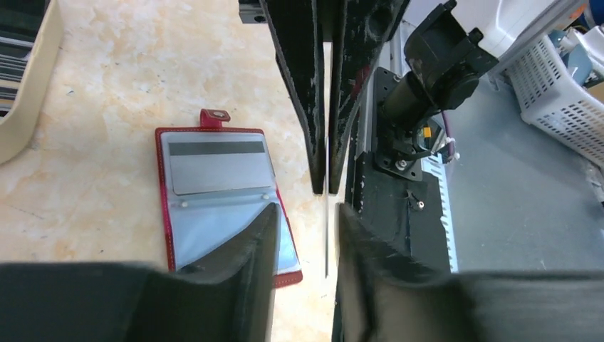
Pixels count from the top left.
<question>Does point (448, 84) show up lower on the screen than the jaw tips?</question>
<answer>No.</answer>
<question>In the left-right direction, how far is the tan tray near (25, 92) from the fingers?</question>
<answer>About 19.1 centimeters left.</answer>
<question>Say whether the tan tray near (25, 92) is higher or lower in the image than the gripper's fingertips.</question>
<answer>In the image, the tan tray near (25, 92) appears higher than the gripper's fingertips.</answer>
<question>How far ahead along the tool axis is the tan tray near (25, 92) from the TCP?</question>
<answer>9.2 centimeters in the pointing direction.</answer>
